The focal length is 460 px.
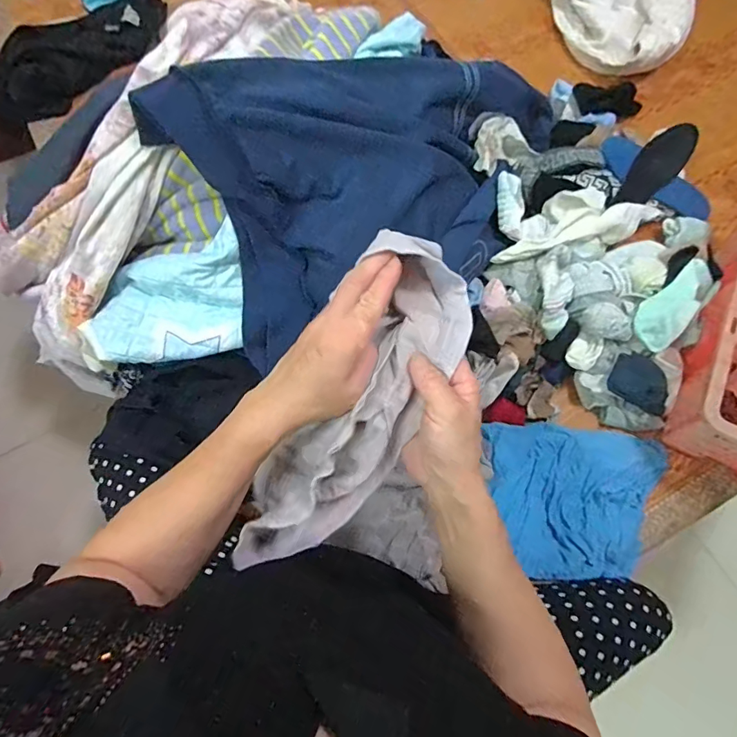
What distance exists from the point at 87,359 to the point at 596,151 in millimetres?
938

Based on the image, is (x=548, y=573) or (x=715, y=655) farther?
(x=715, y=655)

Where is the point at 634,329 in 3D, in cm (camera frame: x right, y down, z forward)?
(42.5, -6.2, 73.0)

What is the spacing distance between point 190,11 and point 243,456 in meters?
0.608

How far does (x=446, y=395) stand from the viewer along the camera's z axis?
1.152ft

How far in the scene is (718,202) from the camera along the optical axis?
878 mm

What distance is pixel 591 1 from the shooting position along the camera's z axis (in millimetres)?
1012

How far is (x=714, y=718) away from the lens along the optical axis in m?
1.095

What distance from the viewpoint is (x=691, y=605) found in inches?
47.03

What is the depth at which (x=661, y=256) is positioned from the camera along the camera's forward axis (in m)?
0.791

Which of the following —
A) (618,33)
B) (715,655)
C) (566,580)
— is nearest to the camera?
(566,580)

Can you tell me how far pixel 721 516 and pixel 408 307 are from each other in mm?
1245

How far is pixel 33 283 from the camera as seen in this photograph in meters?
0.713

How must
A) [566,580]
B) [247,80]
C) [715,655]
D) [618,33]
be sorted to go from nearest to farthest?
[247,80], [566,580], [618,33], [715,655]

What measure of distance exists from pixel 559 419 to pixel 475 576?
0.447 m

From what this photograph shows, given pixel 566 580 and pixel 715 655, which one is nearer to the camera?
pixel 566 580

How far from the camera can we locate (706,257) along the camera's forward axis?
0.776 metres

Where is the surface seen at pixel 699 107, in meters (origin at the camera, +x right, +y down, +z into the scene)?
(0.702, -0.553, 0.971)

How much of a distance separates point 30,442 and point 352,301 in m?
1.179

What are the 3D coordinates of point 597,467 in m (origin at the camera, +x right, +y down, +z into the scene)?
(0.335, 0.145, 0.670)

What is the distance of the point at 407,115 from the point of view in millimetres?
660

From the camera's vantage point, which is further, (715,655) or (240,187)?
(715,655)

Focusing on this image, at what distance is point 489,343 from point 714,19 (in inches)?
41.96
